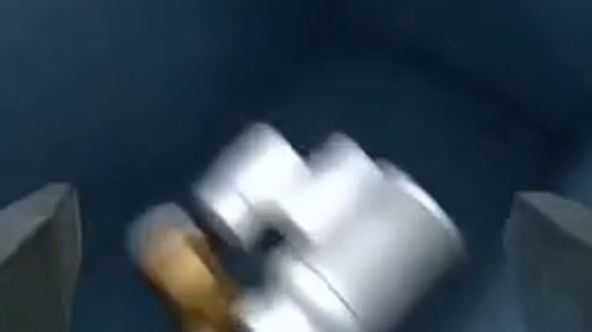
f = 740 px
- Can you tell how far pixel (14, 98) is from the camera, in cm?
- The depth of pixel (14, 98) is 41.4 cm.
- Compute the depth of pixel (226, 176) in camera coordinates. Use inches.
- The distance from the camera to pixel (226, 176) is 19.8 in.
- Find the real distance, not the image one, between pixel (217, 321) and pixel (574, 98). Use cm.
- Pixel (217, 321) and pixel (574, 98) are 26.3 cm apart.
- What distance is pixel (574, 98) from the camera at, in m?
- From the viewpoint of this photo, pixel (574, 98) is 0.480 m away.
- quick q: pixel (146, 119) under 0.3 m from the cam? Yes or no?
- no
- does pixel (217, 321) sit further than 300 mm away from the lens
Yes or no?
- yes
